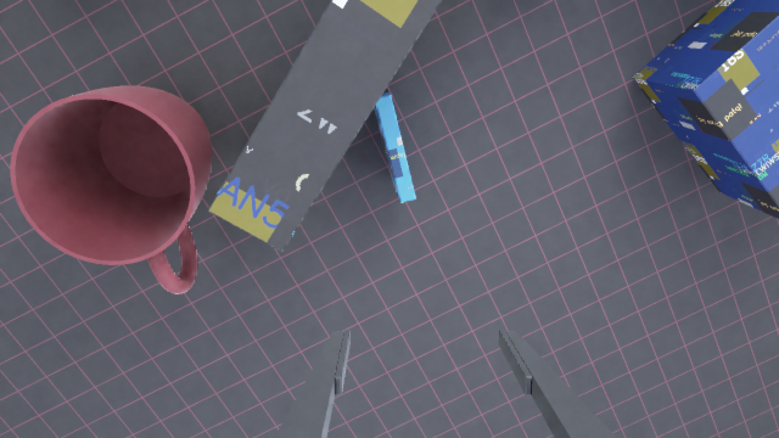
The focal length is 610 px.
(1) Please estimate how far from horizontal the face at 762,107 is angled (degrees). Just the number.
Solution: 0
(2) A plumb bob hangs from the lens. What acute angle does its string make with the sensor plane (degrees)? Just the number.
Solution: 71
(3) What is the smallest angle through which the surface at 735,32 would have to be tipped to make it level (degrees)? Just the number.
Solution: 90
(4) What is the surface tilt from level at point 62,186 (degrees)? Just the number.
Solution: 86
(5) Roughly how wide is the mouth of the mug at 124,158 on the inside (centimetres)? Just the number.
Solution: 8.5
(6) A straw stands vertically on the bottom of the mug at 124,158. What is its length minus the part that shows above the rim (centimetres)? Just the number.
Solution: 9.3
